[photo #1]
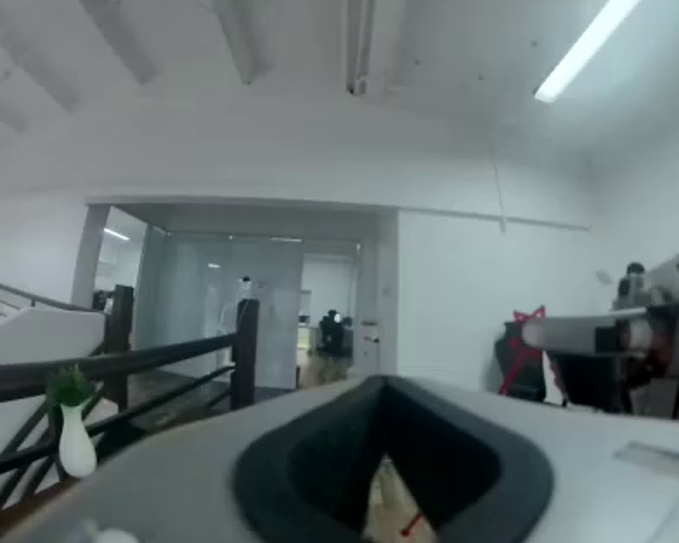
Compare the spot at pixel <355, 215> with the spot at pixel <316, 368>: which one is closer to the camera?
the spot at pixel <355, 215>
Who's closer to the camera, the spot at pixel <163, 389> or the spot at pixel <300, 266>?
the spot at pixel <163, 389>
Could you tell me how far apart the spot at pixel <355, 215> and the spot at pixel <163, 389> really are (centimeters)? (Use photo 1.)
approximately 398 cm
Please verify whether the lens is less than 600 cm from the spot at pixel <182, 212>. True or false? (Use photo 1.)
true
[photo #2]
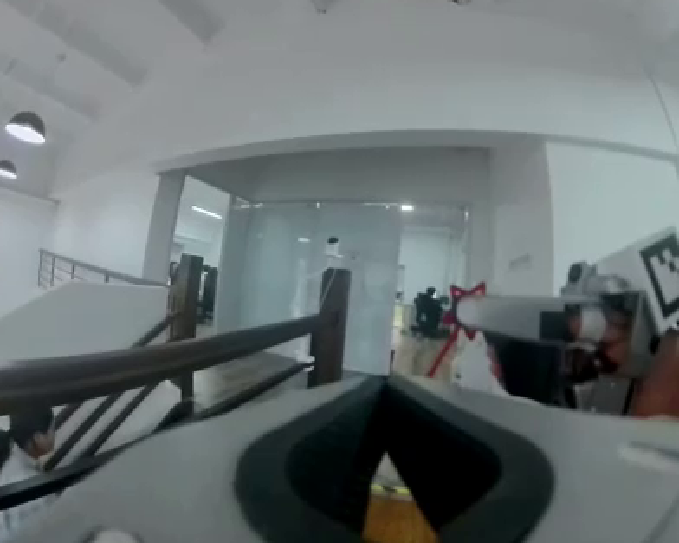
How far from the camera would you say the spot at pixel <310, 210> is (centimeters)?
approximately 413 cm
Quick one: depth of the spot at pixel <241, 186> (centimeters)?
approximately 412 cm
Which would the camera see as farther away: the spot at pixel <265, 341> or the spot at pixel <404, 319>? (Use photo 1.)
the spot at pixel <265, 341>
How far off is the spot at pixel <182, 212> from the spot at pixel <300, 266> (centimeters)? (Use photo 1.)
approximately 241 cm
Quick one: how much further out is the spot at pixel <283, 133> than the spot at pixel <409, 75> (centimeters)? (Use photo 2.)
approximately 32 cm
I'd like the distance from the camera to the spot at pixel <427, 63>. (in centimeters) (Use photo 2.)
approximately 145 cm
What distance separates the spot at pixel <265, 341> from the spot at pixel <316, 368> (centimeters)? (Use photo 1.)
approximately 165 cm
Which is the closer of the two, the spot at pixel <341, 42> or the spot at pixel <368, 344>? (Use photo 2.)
the spot at pixel <341, 42>
